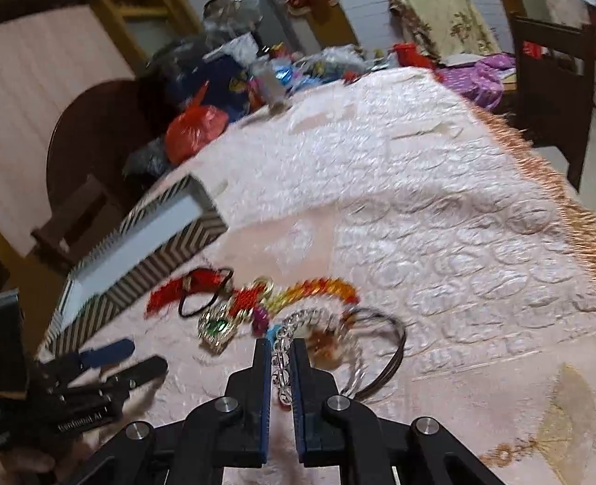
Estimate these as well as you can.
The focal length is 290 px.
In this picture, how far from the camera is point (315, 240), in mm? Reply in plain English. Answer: Along the camera's viewing axis, point (315, 240) is 262 millimetres out.
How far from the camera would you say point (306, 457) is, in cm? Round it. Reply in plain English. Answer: Seen from the camera, point (306, 457) lies at a depth of 6 centimetres.
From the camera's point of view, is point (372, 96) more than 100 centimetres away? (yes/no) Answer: no
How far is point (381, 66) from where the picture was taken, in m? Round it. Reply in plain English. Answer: Looking through the camera, point (381, 66) is about 0.78 metres away.
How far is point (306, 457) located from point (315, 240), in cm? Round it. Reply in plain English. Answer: Point (306, 457) and point (315, 240) sit about 21 centimetres from each other.
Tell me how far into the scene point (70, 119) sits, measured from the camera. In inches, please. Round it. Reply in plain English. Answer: The camera is separated from point (70, 119) by 38 inches.
